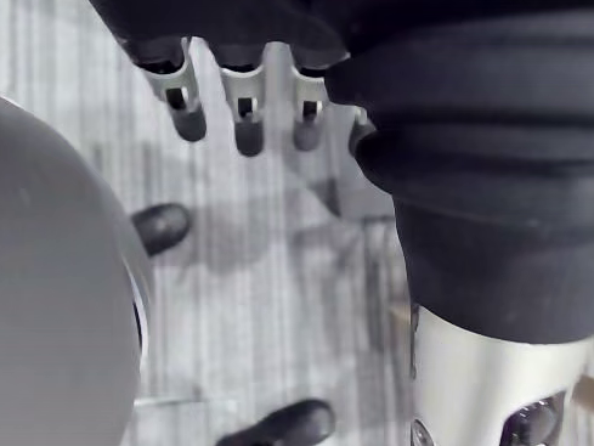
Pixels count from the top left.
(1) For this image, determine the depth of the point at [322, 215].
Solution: 0.610 m
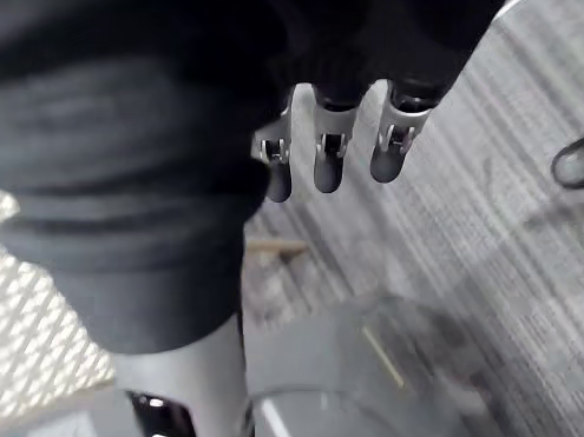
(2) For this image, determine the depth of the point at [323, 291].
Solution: 0.699 m
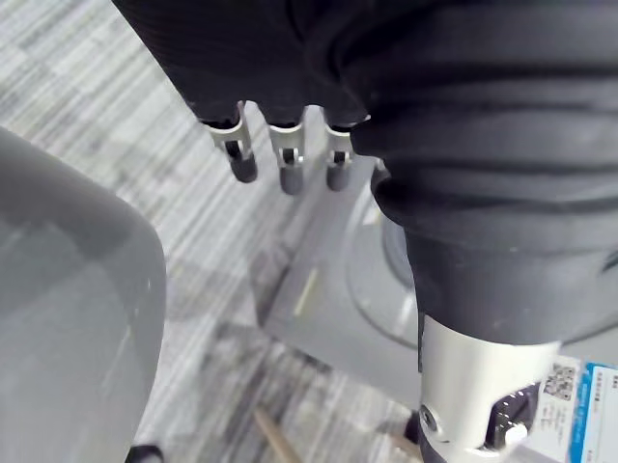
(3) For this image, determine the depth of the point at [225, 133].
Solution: 0.143 m
